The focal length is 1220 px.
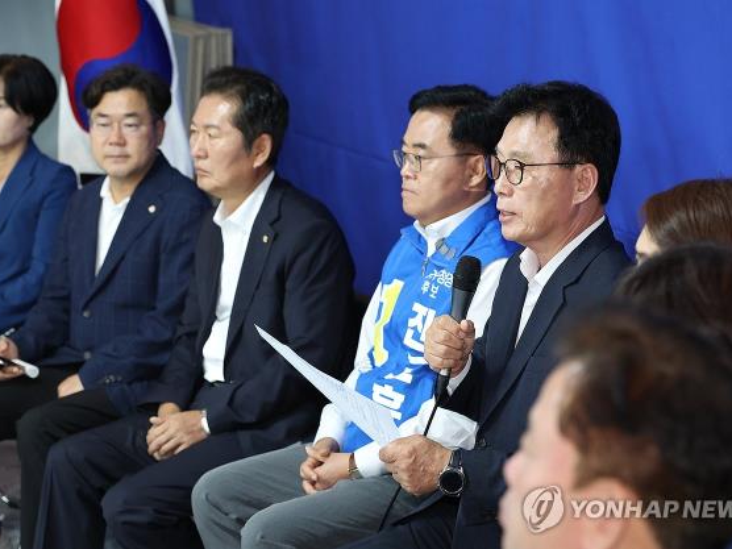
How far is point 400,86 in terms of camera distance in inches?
157

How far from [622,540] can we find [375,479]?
1418 millimetres

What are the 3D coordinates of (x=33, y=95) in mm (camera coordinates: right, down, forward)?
(-1103, -594, 4042)

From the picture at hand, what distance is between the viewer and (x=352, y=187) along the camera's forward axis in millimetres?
4329

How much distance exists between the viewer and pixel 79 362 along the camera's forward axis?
3621 millimetres

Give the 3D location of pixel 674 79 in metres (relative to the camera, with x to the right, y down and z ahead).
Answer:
(0.70, -0.44, 2.77)

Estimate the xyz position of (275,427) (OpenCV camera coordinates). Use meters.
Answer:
(-0.23, 0.39, 3.08)

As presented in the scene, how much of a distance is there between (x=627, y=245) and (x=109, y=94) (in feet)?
5.35

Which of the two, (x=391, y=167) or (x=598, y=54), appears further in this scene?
(x=391, y=167)

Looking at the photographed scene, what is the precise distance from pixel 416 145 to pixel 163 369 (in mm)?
1081

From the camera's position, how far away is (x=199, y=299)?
3.33 m

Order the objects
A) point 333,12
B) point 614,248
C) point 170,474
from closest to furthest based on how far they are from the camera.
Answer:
point 614,248
point 170,474
point 333,12

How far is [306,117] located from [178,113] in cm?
53

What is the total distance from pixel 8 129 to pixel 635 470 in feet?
10.5

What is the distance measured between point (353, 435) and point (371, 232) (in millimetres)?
1486

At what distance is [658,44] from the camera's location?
111 inches

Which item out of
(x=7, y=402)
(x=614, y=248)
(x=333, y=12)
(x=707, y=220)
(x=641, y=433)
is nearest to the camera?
(x=641, y=433)

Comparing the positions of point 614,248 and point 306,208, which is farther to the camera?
point 306,208

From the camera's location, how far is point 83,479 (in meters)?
3.16

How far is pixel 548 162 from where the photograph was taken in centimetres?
248

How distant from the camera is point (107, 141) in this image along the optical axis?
360cm

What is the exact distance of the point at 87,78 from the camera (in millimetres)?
4522

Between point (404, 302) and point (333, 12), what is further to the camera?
point (333, 12)
